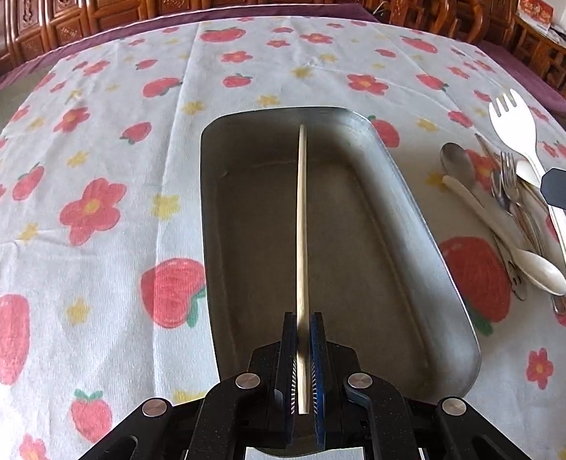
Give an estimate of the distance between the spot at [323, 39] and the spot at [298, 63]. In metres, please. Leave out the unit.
0.122
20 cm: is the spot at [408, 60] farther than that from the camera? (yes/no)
yes
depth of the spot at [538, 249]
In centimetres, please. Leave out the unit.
21.2
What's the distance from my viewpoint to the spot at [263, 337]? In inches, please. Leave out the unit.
6.8
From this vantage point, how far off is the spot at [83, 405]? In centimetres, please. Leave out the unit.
13.8
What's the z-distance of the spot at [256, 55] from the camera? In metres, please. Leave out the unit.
0.383
